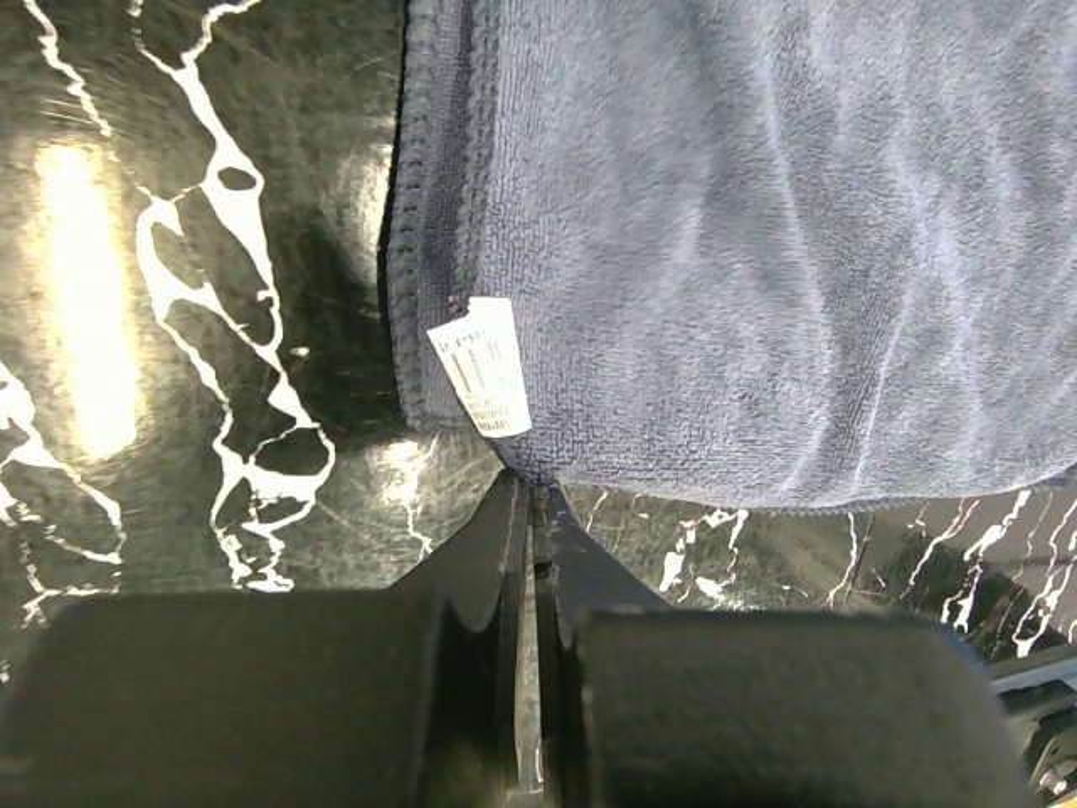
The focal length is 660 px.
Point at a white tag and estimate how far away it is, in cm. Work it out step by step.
Location: (477, 345)
Edge pixels: (468, 311), (489, 437)
Size in the image = √((489 − 468)² + (437 − 311)²) = 128 px
Real size ≈ 2.7 cm
Depth = focal length × real size ÷ size in the image = 660 × 2.7 ÷ 128 = 13.9 cm
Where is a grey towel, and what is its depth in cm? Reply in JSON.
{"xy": [771, 226], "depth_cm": 16.6}
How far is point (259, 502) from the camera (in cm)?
15.6
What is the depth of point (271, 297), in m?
0.141
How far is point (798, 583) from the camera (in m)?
0.241
